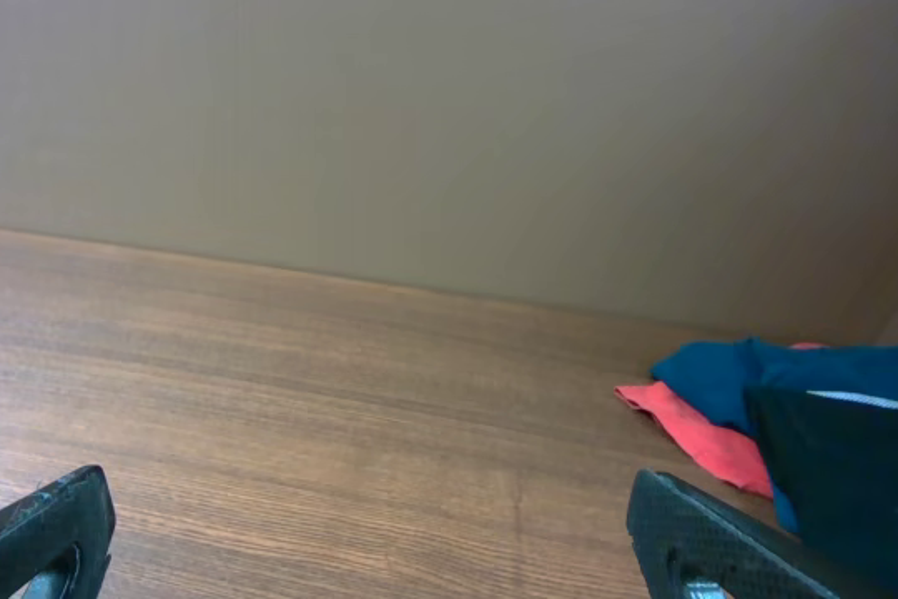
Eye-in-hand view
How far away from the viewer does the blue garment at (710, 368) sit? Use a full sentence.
The distance from the camera to the blue garment at (710, 368) is 44.6 cm.
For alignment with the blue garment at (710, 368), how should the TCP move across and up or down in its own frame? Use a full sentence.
The gripper should go 27.1 cm to the right and 16.8 cm down.
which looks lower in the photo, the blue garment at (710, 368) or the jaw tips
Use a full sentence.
In the photo, the jaw tips appear lower than the blue garment at (710, 368).
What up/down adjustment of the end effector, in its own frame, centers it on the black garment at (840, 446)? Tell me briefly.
The gripper should go 16.1 cm down.
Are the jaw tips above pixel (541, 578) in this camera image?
Yes.
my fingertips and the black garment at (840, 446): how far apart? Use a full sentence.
Measured from the fingertips, the black garment at (840, 446) is 39.5 cm away.
